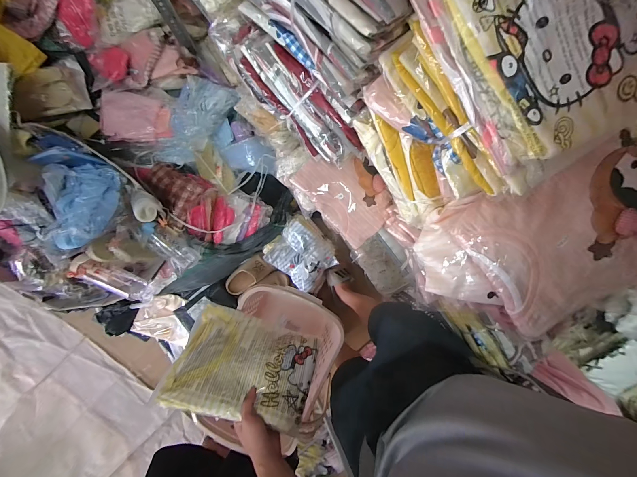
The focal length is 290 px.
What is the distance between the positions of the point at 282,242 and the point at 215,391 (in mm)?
694

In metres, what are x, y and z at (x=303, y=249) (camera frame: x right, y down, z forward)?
(-0.061, 0.046, 1.181)

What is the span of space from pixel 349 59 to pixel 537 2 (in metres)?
0.183

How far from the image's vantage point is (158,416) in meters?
1.292

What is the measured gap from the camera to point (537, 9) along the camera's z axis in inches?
9.66

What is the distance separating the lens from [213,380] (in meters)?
0.576

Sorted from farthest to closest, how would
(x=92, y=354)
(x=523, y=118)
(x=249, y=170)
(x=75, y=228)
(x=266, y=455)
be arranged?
(x=92, y=354), (x=249, y=170), (x=75, y=228), (x=266, y=455), (x=523, y=118)

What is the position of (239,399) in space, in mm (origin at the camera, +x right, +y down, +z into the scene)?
(-157, 320, 569)

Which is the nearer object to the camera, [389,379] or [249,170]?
[389,379]

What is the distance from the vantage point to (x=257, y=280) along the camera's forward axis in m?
1.238

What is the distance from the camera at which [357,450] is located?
0.548 metres

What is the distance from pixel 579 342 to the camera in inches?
52.74

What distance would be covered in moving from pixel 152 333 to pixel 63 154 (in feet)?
2.608

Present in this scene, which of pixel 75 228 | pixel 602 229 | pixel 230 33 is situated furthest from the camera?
pixel 75 228

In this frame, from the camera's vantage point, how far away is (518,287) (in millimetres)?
407

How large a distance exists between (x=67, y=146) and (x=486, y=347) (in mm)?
1162

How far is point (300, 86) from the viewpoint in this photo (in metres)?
0.443

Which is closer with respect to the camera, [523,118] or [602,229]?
[523,118]

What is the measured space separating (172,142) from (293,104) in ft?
2.537

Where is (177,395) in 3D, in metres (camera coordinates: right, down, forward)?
(-0.277, 0.308, 0.560)

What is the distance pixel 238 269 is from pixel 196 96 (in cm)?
68.2

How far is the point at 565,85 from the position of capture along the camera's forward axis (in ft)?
0.851

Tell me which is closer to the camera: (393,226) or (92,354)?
(393,226)
